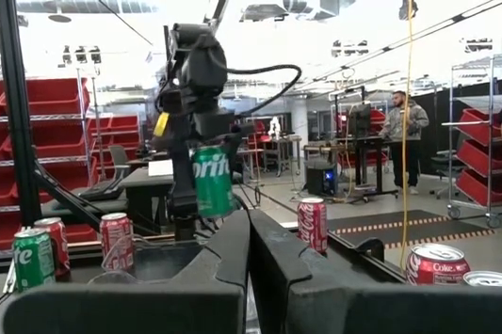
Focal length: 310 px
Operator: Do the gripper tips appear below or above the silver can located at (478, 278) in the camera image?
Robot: In the camera image, the gripper tips are above the silver can located at (478, 278).
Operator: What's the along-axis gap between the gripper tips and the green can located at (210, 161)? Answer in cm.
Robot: 40.0 cm more.
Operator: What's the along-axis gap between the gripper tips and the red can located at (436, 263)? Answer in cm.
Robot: 20.4 cm more.
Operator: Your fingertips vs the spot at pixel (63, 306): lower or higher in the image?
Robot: The fingertips are higher in the image.
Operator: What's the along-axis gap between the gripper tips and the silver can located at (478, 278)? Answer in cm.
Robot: 16.2 cm more.
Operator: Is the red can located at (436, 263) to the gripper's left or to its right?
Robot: Easy: right.
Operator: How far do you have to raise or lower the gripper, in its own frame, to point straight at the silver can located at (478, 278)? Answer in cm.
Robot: Go 16.1 cm down.
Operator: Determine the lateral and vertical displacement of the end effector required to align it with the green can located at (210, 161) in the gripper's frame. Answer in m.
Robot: Move the gripper 0.021 m left and 0.112 m down.
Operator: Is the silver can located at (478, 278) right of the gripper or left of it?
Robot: My answer: right.
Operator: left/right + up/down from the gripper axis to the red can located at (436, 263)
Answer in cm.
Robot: To center the red can located at (436, 263) on the tool axis, the gripper moves 25.4 cm right and 17.6 cm down.
